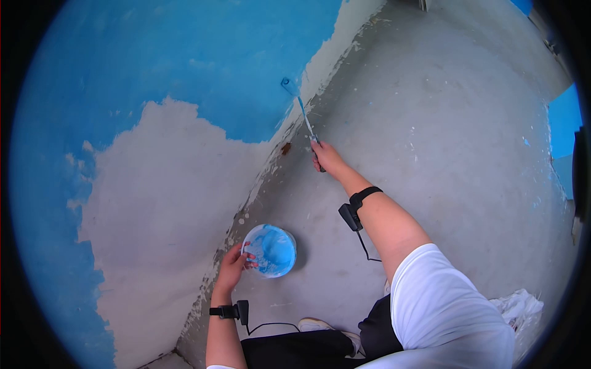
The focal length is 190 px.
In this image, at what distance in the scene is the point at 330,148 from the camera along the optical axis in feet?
1.696

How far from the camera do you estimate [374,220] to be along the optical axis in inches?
12.50

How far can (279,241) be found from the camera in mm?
655

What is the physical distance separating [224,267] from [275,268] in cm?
23.1

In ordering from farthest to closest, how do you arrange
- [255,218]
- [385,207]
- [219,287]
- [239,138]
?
1. [255,218]
2. [239,138]
3. [219,287]
4. [385,207]

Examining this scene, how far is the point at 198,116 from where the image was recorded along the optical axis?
1.165 ft

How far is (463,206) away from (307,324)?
29.89 inches

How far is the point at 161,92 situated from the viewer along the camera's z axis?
9.64 inches

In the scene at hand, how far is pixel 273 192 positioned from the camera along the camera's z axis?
2.417 ft

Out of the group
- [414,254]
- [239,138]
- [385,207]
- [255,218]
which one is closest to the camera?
[414,254]

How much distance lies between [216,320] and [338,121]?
75.1cm

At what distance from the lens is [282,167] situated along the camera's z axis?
0.738 meters

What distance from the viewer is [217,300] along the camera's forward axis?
361mm

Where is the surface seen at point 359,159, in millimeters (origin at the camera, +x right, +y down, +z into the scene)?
(218, -56, 651)

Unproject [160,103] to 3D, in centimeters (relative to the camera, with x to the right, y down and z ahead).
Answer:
(-24.7, -12.9, 25.6)

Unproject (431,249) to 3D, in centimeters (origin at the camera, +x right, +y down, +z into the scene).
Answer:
(19.9, 11.1, 21.8)

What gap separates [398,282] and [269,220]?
22.43 inches

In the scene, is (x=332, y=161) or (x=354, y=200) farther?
(x=332, y=161)

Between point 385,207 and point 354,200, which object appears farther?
point 354,200

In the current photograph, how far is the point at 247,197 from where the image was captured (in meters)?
0.745

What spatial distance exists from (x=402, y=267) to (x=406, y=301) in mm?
56

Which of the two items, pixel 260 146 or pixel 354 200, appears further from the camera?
pixel 260 146

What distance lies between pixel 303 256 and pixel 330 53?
80.8cm
